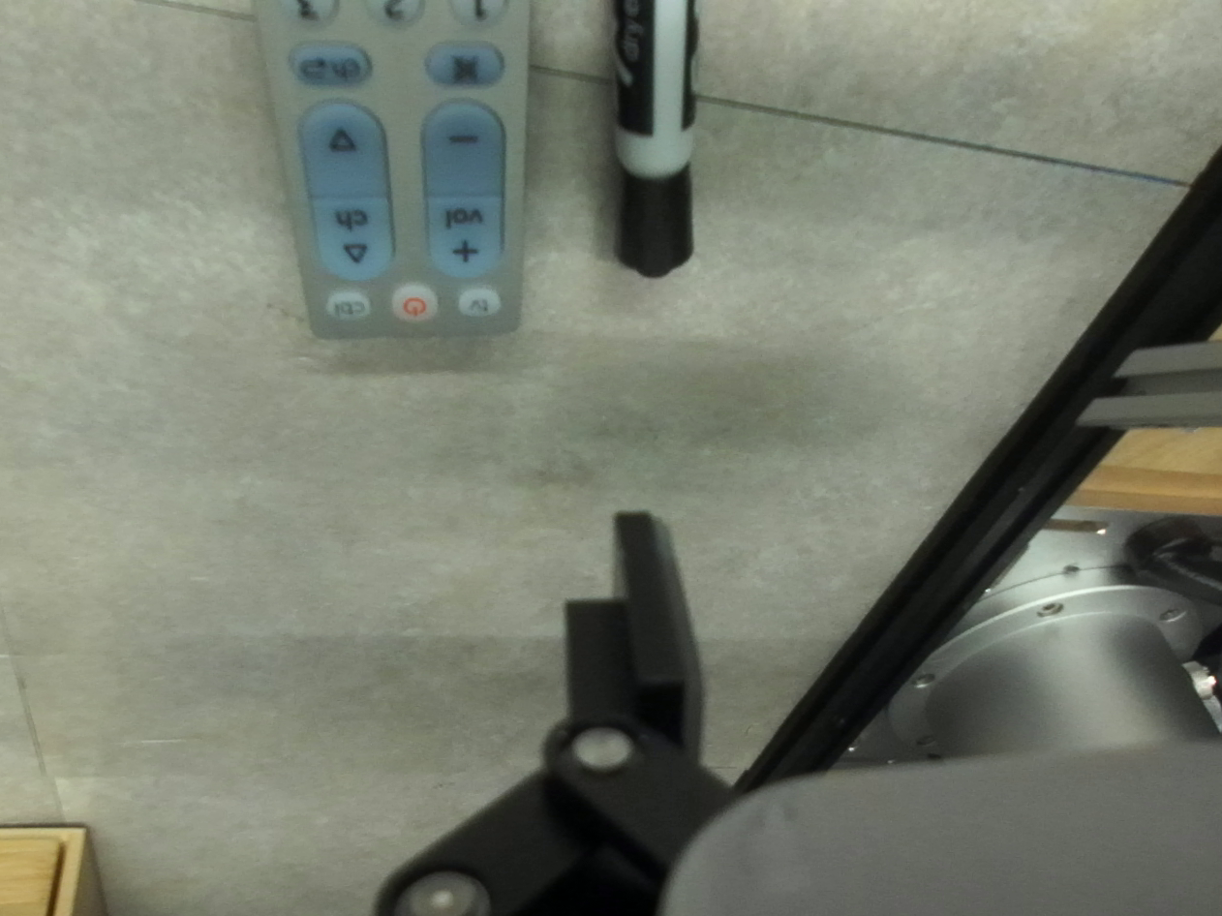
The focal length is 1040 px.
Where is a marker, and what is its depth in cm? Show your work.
Location: (656, 128)
Opposite edges: (615, 139), (693, 138)
Size in pixels = √((693 - 615)² + (139 - 138)²) = 78 px
Real size ≈ 1.6 cm
Distance = focal length × real size / size in pixels = 1040 × 1.6 / 78 = 21.3 cm
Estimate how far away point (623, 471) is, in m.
0.309
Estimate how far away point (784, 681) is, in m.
0.418
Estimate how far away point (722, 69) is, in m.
0.216
